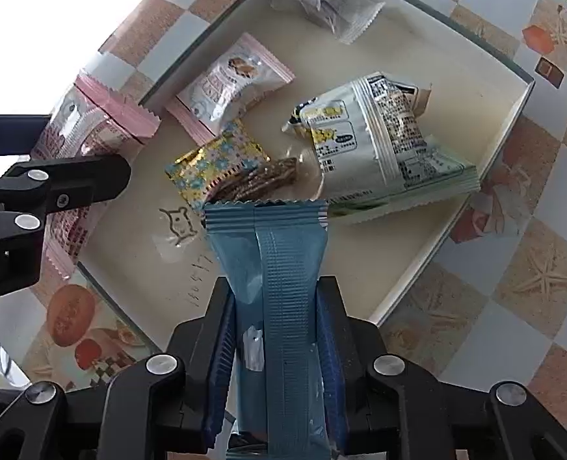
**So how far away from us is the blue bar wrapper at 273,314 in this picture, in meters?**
0.114 m

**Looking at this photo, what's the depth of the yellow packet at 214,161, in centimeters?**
24.6 cm

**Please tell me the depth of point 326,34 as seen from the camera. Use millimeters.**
273 mm

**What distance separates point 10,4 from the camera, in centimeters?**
108.4 cm

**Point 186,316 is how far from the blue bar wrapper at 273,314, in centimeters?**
15.7 cm

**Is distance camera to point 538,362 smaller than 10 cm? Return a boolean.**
false

